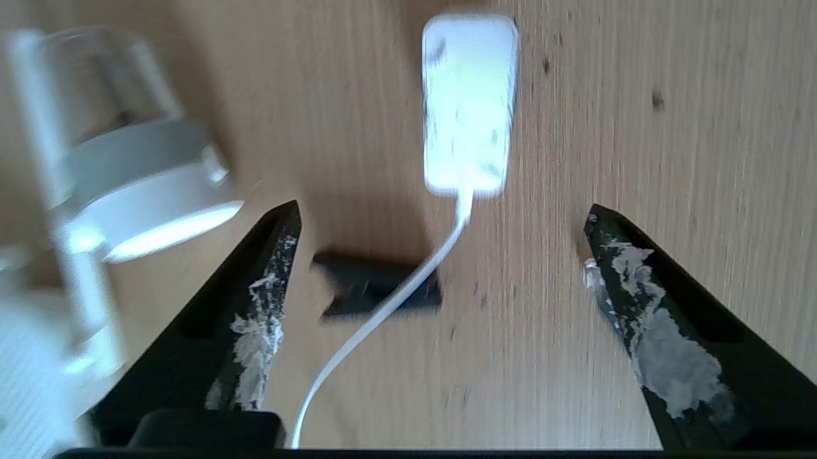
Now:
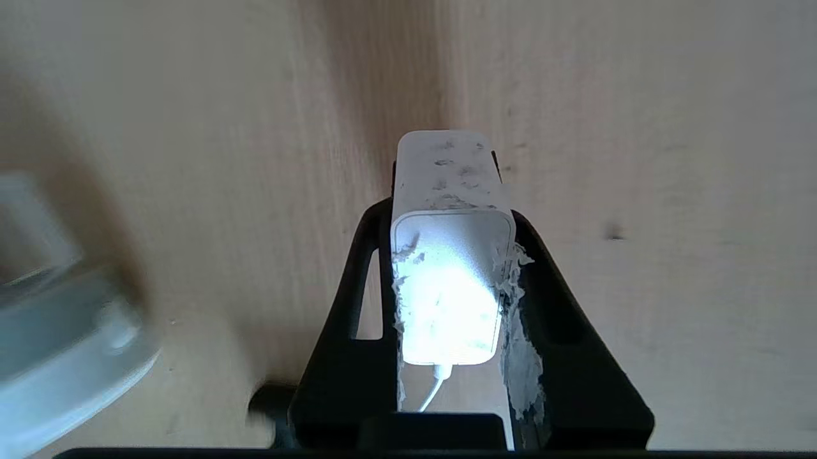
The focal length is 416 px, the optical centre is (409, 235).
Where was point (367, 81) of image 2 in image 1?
out of view
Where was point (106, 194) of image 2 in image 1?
[211, 68]
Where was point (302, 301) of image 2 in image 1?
[366, 168]
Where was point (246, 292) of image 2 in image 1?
[318, 159]
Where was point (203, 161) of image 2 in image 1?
[292, 37]
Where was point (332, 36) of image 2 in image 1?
out of view
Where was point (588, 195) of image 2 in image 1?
[632, 61]
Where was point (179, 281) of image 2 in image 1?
[262, 148]
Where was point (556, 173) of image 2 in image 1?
[602, 40]
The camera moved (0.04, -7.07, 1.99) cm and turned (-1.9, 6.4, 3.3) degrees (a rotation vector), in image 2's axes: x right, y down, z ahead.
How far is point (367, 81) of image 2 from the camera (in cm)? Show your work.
In image 1: out of view, so can't triangulate
Estimated depth ~ 16.2 cm
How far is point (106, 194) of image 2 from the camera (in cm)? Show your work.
In image 1: (211, 68)
Lens distortion: small
Corrected for the turn = (211, 68) rotated by (1.9, -6.4, -3.3) degrees = (136, 54)
Disparity in y = 54 - 194 = -140 px
Pixels from centre = 54 - 235 = -181 px
Depth = (focal length * move down - pixels from centre * move ahead) / disparity = (416 * (-7.07) - (-181) * 1.99) / (-140) = (-2941.12 - (-360.19)) / (-140) = -2580.93 / (-140) = 18.4 cm
